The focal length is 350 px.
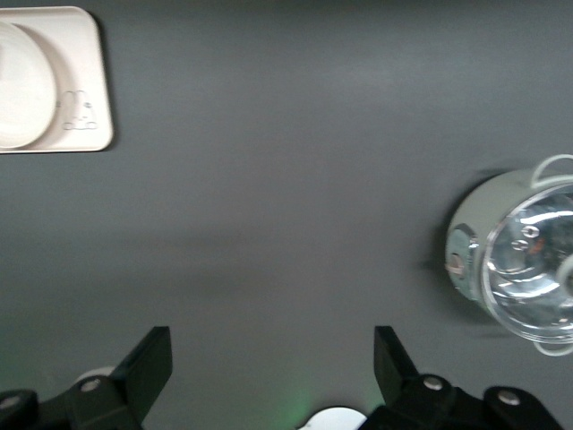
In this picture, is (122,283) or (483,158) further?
(122,283)

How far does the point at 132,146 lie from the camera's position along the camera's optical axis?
1.918 feet

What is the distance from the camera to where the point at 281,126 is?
1.865 feet

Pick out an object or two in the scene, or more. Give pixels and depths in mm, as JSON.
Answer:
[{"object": "plate", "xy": [21, 89], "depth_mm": 565}, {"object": "tray", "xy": [85, 81], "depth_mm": 559}]

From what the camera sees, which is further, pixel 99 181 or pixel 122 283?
pixel 122 283

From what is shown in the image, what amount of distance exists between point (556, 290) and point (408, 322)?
0.24m

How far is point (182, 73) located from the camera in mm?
553

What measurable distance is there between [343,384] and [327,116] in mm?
517

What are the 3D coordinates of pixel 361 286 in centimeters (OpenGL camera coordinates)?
(13.3, -12.8, -63.5)

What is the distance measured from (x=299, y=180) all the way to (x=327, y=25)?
24.4 centimetres

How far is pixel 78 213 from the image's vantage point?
61.8cm

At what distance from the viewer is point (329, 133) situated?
0.57 metres

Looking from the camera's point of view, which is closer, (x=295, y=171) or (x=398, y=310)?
(x=295, y=171)

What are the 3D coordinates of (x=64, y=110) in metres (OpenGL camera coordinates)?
(-0.373, 0.176, -0.572)

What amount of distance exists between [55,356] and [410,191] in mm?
756

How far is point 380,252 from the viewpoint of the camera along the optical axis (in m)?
0.62

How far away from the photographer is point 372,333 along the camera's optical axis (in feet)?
2.16

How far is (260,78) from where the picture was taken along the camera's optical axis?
551 millimetres
